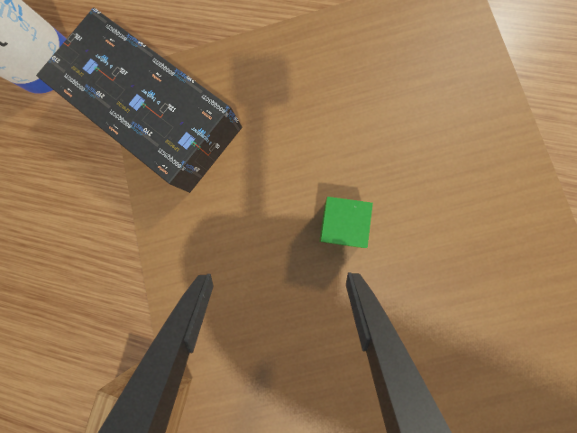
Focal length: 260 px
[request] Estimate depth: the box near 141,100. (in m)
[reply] 0.191 metres
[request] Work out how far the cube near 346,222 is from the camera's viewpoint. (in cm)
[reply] 17.2 centimetres
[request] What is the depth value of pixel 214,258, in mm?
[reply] 208 millimetres
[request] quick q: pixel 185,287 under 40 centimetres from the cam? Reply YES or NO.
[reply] YES
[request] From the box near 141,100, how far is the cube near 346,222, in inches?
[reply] 6.9 inches
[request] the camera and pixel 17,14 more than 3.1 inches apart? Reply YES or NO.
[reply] YES
